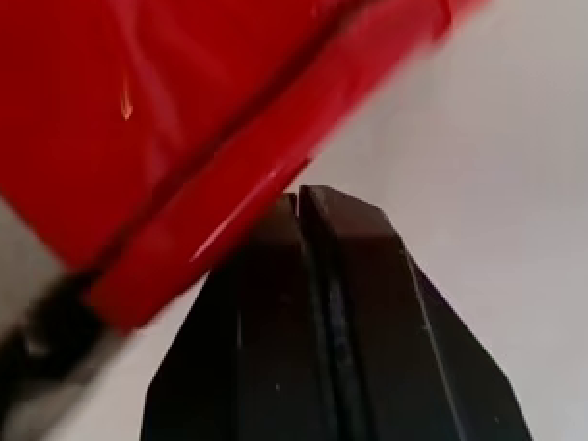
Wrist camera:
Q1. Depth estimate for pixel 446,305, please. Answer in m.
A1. Approx. 0.074 m

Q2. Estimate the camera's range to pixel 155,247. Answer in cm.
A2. Approx. 7.0 cm

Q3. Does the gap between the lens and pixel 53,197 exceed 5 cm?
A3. Yes

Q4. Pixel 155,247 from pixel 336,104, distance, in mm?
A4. Approx. 22 mm

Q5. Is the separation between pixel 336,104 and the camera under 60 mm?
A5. No

